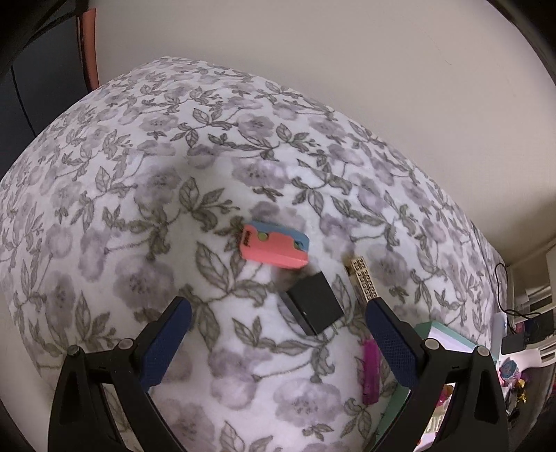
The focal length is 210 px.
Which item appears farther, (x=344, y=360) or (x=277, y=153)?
(x=277, y=153)

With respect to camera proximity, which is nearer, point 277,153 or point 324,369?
point 324,369

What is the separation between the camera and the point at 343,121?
15.26 inches

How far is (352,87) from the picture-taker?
0.36m

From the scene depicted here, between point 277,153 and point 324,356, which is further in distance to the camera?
point 277,153

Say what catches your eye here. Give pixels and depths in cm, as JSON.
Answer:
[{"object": "magenta lighter", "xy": [370, 370], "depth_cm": 18.9}, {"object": "black charger cube", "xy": [314, 307], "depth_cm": 18.8}, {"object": "gold patterned bar", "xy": [363, 283], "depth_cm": 22.4}]

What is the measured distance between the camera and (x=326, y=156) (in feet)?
1.05

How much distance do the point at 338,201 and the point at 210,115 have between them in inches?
10.31

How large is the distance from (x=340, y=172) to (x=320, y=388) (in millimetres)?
295

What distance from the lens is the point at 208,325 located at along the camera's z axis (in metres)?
0.18

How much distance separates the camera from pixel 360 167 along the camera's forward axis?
0.33 metres

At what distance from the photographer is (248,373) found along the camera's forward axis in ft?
0.57

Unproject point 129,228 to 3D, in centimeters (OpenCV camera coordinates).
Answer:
(-17.1, -1.3, 20.4)

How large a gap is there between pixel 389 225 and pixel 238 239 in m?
0.21

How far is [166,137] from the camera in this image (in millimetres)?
274

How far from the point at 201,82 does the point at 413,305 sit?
0.59 metres

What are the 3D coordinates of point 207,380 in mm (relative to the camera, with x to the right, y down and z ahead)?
(-65, 132, 162)

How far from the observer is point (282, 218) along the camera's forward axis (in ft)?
0.83
